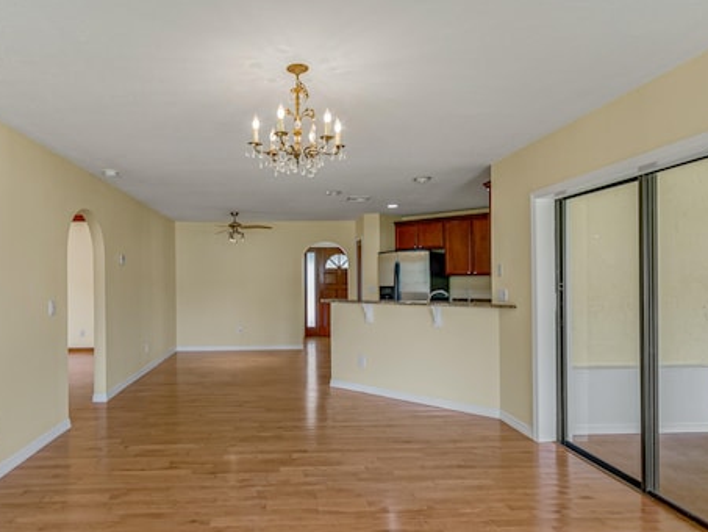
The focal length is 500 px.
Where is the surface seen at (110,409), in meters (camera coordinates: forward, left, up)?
(4.83, 2.48, -1.46)

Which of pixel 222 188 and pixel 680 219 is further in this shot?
pixel 222 188

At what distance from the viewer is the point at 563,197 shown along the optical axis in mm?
4065

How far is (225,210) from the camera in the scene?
7404 millimetres

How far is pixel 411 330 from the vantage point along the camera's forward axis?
545 centimetres

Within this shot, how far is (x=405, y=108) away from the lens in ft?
10.7

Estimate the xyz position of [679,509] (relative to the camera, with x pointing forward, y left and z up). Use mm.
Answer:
(2937, -1792, -1357)

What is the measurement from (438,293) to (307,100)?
4.97 m

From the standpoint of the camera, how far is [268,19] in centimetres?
211

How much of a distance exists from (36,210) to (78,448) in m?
1.88

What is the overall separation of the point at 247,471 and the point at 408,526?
3.97ft

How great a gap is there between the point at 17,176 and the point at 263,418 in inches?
113

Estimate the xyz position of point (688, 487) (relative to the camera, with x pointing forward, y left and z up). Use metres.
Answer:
(3.16, -1.98, -1.33)

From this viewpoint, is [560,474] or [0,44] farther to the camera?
[560,474]

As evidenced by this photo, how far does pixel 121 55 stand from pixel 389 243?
20.1 ft

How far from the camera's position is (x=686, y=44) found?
2544 millimetres

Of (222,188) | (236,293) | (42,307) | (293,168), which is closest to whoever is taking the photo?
(293,168)

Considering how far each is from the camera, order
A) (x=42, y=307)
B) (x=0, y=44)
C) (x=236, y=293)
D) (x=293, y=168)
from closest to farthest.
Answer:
1. (x=0, y=44)
2. (x=293, y=168)
3. (x=42, y=307)
4. (x=236, y=293)

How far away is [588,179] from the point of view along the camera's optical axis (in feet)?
11.6

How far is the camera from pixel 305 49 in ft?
7.85

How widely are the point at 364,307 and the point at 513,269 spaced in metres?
1.86

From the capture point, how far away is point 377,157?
14.8 ft

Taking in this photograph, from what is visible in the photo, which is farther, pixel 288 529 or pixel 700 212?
pixel 700 212
